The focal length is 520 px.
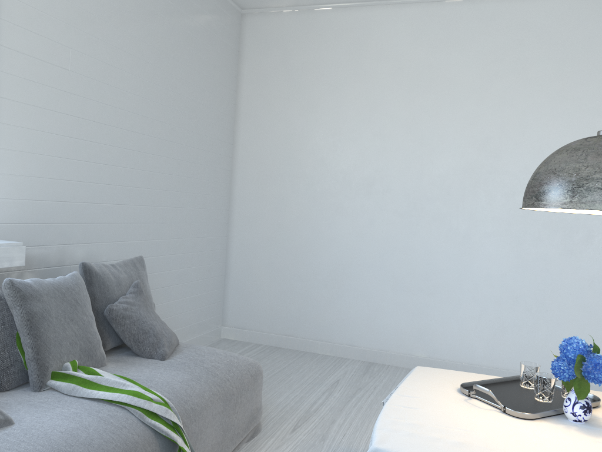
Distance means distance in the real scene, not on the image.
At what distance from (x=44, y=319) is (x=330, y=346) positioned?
337cm

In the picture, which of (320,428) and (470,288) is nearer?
(320,428)

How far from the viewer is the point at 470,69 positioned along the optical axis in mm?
5037

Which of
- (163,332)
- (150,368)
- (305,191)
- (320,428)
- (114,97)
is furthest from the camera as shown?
(305,191)

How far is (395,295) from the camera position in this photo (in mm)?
5320

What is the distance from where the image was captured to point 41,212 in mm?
3403

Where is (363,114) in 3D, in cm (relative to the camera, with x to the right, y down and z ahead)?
(65, -125, 539)

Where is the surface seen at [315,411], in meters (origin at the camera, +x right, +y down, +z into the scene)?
(0.11, 1.34, 3.97)

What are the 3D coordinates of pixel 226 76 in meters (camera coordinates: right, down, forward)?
(-0.80, -1.71, 5.61)

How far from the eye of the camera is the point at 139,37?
165 inches

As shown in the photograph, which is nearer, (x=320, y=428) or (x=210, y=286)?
(x=320, y=428)

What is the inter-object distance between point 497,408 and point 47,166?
119 inches

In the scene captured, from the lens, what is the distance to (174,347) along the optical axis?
11.0 ft

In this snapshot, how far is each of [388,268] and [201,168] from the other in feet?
7.06

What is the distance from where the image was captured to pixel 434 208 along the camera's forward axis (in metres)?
5.17

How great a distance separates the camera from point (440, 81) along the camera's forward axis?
5.13 meters

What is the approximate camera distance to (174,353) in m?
3.35

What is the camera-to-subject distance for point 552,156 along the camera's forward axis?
2.08 meters

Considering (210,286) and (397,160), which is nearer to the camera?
(397,160)

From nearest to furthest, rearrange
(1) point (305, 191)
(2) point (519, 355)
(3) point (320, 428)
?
(3) point (320, 428), (2) point (519, 355), (1) point (305, 191)

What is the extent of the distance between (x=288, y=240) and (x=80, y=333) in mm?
3055

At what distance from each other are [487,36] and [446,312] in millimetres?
2693

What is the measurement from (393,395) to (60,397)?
1597mm
